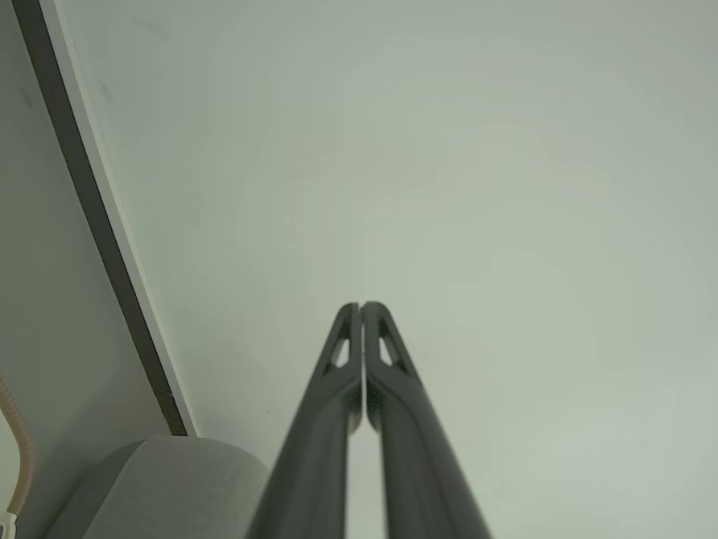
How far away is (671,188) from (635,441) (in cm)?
61.5

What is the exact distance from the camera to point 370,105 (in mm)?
577

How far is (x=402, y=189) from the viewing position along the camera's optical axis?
635 mm

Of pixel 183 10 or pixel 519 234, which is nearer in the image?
pixel 183 10

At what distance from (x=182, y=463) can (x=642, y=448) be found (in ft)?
3.281

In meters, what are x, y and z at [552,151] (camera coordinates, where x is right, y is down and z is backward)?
(0.291, -0.176, -0.593)

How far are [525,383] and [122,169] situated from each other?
859 millimetres

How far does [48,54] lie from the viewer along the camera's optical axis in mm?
550

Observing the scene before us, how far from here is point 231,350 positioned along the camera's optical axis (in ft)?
2.666

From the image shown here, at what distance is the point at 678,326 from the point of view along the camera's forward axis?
2.383 feet

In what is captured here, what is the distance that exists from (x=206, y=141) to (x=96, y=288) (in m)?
0.350

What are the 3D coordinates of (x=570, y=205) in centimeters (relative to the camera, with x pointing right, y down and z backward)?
(33.9, -10.3, -63.1)

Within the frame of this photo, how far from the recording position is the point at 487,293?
71.8cm

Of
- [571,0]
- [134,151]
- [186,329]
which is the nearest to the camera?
[571,0]

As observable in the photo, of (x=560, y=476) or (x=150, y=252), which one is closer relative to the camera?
(x=150, y=252)

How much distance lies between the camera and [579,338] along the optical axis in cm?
75.3

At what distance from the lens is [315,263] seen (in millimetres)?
706

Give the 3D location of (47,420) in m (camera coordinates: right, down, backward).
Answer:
(-0.485, 0.235, -0.583)

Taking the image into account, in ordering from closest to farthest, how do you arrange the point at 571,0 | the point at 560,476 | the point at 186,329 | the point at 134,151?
the point at 571,0 < the point at 134,151 < the point at 186,329 < the point at 560,476

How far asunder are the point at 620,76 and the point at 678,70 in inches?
3.04

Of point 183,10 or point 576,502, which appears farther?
point 576,502

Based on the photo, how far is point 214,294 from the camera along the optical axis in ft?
2.453

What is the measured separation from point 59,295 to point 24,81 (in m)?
0.320
